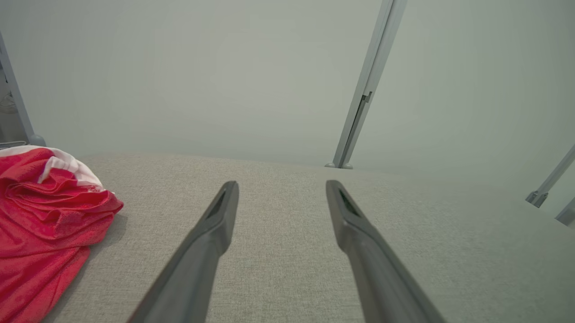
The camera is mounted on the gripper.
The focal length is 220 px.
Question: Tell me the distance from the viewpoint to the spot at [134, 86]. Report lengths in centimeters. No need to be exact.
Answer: 60

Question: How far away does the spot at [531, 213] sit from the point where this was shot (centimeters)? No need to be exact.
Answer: 49

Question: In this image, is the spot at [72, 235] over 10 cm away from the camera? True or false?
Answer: true

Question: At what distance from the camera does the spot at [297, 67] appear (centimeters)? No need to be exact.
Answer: 63

